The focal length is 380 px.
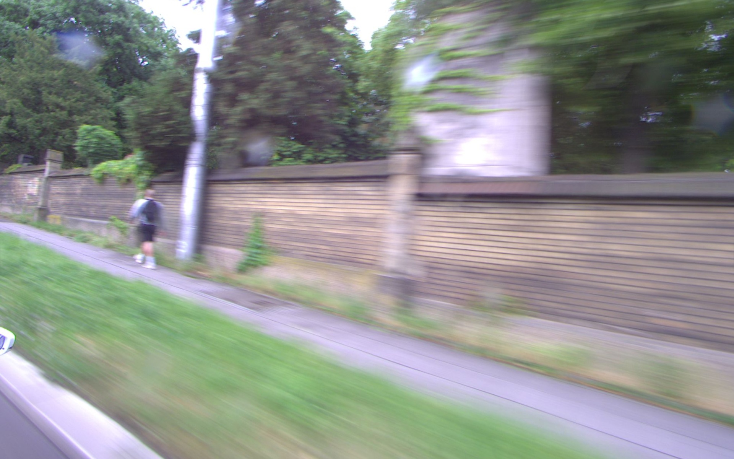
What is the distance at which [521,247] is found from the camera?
5200 mm

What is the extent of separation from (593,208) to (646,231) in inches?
23.9

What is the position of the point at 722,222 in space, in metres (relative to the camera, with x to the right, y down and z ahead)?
(3.79, -0.18, 4.04)

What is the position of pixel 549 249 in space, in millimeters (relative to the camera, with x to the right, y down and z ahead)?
(2378, 122, 4973)

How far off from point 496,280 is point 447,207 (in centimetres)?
127

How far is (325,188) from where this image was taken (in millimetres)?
7246

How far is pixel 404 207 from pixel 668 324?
3.62 meters

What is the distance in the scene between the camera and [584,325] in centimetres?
471

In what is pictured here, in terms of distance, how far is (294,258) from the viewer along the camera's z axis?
7.66m

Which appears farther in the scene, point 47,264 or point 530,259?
point 47,264

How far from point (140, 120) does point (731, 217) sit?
1152cm

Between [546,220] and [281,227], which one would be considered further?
[281,227]

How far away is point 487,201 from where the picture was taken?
5.43 m

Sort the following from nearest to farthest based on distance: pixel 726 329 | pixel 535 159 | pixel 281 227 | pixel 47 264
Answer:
pixel 726 329 → pixel 535 159 → pixel 47 264 → pixel 281 227

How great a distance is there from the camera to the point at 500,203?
5.37m

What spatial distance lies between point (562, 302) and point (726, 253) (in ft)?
5.53

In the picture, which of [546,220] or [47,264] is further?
[47,264]

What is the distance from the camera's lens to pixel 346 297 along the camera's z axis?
6615 mm

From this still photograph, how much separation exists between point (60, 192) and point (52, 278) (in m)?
13.4

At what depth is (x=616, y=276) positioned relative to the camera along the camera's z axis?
180 inches

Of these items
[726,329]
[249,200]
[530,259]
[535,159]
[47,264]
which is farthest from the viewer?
[249,200]

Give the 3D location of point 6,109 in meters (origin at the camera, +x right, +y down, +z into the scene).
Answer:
(-19.03, -6.59, 19.82)

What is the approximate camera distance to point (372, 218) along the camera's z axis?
21.7 ft
